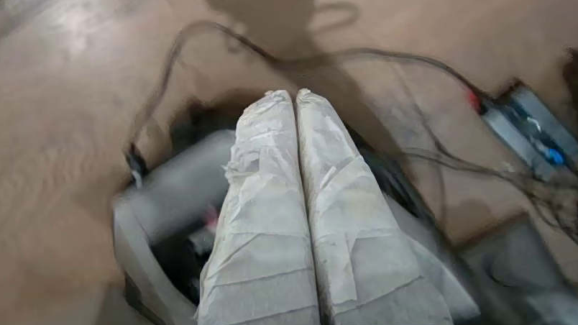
Quick one: depth of point <0, 85>? (Unit: millimeters) Roughly is fine. Tell me briefly.
=> 874 millimetres.
Which of point <402, 33> or point <101, 228> is the shorter distance from the camera? Tell me briefly.
=> Point <402, 33> is in front.
What's the depth of point <403, 101> in this frame? (Unit: millimeters) Roughly is fine. Tell me briefly.
=> Maybe 927 millimetres.
How far into the scene is point <24, 68>, counting from the camera? (Unit: millimeters) Roughly is fine. Tell me briefly.
=> It's about 858 millimetres away.
Quick one: depth of point <101, 211>? (Unit: millimeters) Roughly is fine. Tell me briefly.
=> I'd estimate 1049 millimetres.
Depth estimate for point <528, 29>, please. (Unit: millimeters) Roughly is fine. Tell me briefly.
=> That's 858 millimetres.
